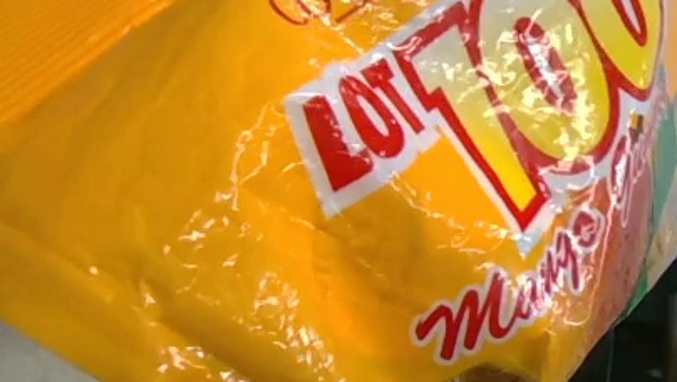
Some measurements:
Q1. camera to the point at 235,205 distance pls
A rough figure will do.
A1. From where the picture was taken, the point at 235,205 is about 71 mm away.

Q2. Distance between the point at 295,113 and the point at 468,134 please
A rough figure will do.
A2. In the real scene, the point at 295,113 and the point at 468,134 are separated by 19 mm, point to point.

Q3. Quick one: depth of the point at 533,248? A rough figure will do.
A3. The distance from the camera to the point at 533,248 is 79 mm.

